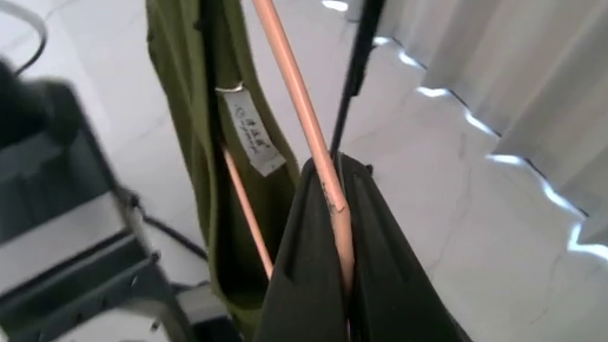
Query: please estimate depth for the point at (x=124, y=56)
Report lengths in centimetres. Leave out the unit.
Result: 157
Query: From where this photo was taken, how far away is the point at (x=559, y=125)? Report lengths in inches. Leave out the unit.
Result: 50
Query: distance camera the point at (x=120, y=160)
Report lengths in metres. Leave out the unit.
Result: 1.29
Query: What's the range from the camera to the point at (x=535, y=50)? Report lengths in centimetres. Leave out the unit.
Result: 124
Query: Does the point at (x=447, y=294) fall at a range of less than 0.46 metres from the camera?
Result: no
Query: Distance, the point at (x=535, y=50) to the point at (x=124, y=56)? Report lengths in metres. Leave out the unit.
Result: 1.54
